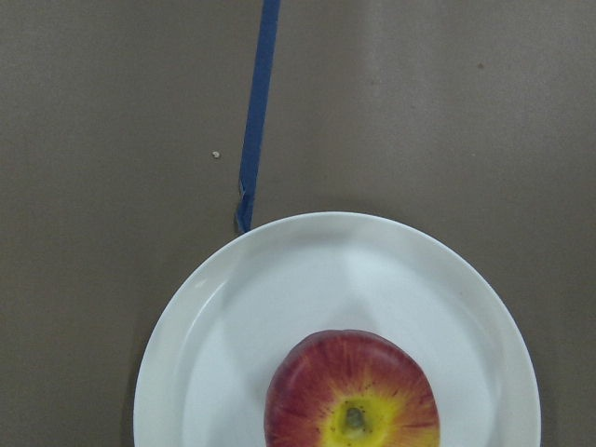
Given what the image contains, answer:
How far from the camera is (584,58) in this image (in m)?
0.235

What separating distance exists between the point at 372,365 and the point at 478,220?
0.108 m

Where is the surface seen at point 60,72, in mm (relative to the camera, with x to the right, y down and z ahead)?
(-133, -86, 240)

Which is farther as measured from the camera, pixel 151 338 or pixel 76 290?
pixel 76 290

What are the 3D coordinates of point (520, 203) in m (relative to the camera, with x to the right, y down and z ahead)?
(0.116, -0.011, 0.226)

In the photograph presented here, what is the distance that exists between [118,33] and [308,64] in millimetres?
108

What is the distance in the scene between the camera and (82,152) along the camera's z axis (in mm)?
234

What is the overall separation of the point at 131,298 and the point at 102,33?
0.149 metres

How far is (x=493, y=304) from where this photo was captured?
0.665ft

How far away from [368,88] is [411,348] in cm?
13.8

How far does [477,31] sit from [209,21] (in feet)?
0.487

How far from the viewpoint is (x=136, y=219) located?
0.229 metres

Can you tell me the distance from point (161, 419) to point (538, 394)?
0.604ft

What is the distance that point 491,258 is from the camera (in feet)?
0.730

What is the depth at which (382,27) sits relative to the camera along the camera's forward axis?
23.9 centimetres

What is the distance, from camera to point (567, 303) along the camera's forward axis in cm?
21.9

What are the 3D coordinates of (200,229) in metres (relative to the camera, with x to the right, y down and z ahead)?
(-0.051, 0.002, 0.228)

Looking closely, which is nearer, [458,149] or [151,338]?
[151,338]

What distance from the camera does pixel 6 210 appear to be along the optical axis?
231mm

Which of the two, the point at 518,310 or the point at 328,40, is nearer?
the point at 518,310

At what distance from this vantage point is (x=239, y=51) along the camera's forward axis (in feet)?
0.785
